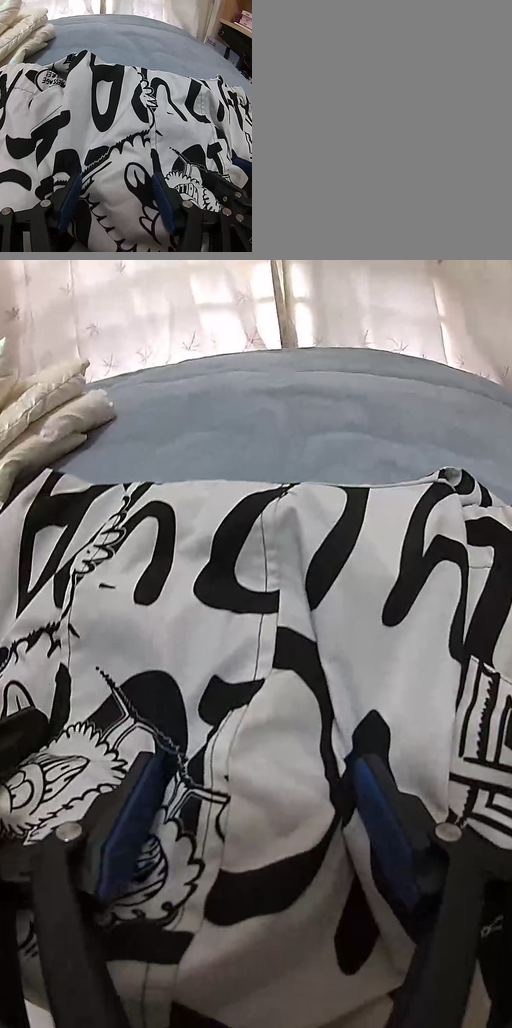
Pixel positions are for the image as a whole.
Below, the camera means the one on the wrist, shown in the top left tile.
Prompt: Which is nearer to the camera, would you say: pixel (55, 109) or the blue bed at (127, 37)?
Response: pixel (55, 109)

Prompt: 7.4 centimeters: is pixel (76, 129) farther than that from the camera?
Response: yes

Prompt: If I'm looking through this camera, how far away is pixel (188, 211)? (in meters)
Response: 0.064

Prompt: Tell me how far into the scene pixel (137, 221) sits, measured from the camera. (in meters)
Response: 0.081

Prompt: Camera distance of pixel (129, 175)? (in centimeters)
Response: 10.1

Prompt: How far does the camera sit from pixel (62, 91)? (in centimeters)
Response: 13.3

